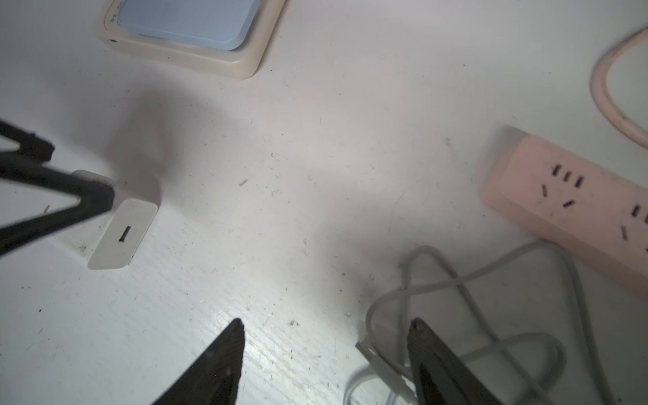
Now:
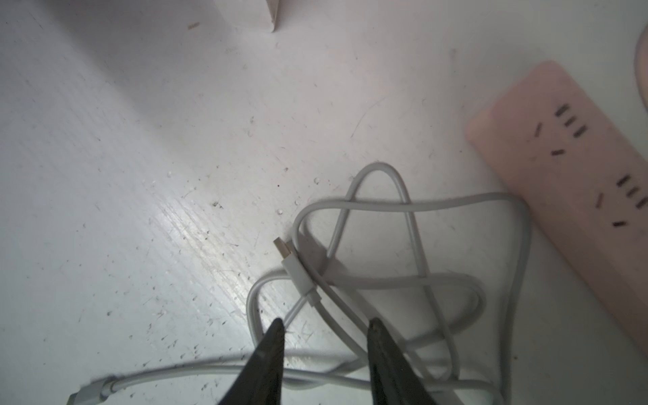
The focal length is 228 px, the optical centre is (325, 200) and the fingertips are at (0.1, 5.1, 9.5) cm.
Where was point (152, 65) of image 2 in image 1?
[218, 221]
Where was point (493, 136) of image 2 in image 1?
[510, 203]
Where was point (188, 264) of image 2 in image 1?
[280, 387]
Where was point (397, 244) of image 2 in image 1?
[460, 314]
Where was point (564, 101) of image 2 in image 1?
[555, 162]
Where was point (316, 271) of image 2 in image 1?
[396, 362]
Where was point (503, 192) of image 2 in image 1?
[536, 241]
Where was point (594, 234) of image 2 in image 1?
[632, 264]
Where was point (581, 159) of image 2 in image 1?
[591, 204]
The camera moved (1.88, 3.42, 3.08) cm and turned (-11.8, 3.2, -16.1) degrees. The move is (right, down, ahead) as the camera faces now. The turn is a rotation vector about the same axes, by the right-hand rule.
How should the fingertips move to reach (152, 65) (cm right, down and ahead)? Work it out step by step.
In image 1: (218, 221)
Lens distortion: small, but non-square pixels can throw off triangulation
Estimated depth ≈ 14.6 cm
Right of the camera ≈ -11.1 cm
Down from the camera ≈ -8.1 cm
From the fingertips = (right, down, depth) - fingertips = (-11.1, -8.1, 14.6) - (0.1, 5.1, 9.5) = (-11.2, -13.2, 5.1) cm
Would closing now pinch that exact spot? no
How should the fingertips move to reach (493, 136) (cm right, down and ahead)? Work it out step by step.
In image 1: (510, 203)
Lens distortion: small
Without the rotation = (510, 203) rotated by (11.8, -3.2, 16.1) degrees = (488, 205)
Parallax in y = 205 - 136 = 69 px
Pixels from centre = 205 - 200 = 5 px
Depth = (focal length * move down - pixels from centre * move ahead) / parallax = (228 * 3.42 - 5 * 3.08) / 69 = (779.76 - 15.4) / 69 = 764.36 / 69 = 11.1 cm
Right of the camera ≈ 8.2 cm
Down from the camera ≈ -2.9 cm
From the fingertips = (right, down, depth) - fingertips = (8.2, -2.9, 11.1) - (0.1, 5.1, 9.5) = (8.1, -8.0, 1.6) cm
Would closing now pinch that exact spot? no
